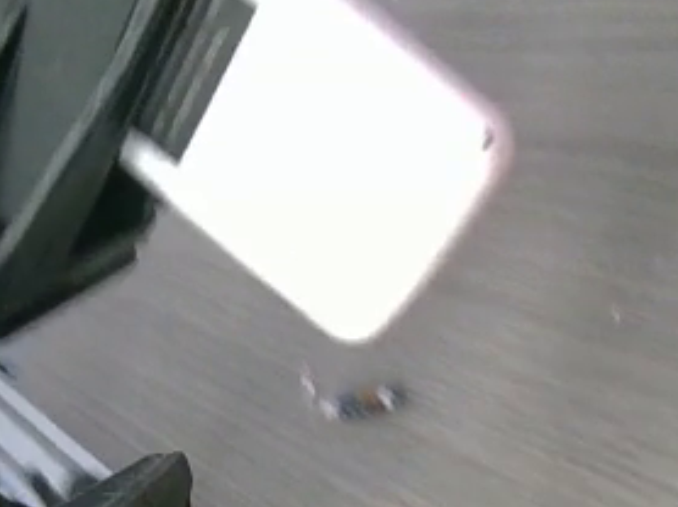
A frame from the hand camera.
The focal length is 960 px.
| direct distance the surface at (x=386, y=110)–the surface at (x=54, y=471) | 511 mm. |
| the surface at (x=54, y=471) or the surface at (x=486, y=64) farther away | The surface at (x=54, y=471). |
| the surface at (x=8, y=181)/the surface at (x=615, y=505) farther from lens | The surface at (x=615, y=505). |
